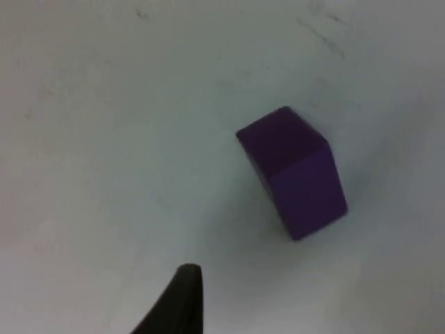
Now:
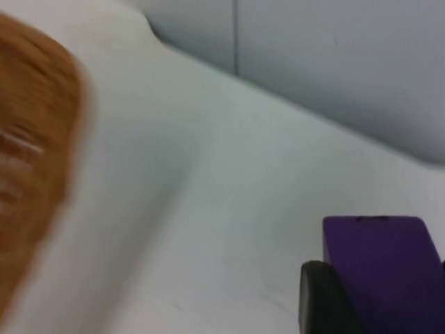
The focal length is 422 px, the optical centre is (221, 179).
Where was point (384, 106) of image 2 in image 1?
out of view
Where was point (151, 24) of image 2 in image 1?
out of view
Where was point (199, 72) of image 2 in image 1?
out of view
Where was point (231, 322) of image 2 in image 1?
[220, 58]
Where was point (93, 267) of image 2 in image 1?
out of view
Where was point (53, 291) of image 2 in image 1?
out of view
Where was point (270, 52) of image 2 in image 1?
out of view
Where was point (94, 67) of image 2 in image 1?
out of view
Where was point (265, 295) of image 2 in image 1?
[292, 21]
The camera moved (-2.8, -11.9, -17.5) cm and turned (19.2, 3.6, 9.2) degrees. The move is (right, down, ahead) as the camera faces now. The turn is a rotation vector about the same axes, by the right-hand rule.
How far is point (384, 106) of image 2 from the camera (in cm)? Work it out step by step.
Same point in image 1: out of view, so can't triangulate
Depth ≈ 44.2 cm
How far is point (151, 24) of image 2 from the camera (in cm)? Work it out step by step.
Same point in image 1: out of view, so can't triangulate
Depth ≈ 54.4 cm
